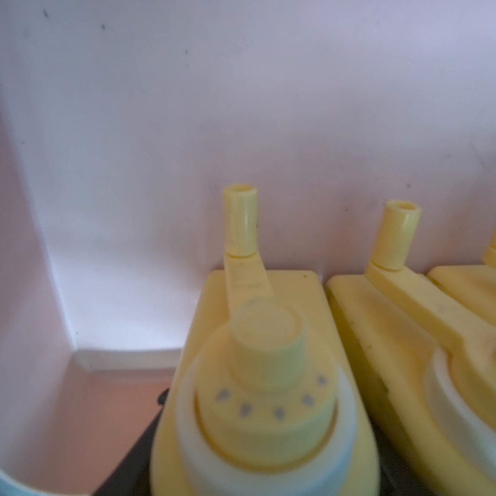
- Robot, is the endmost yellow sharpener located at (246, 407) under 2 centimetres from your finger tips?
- no
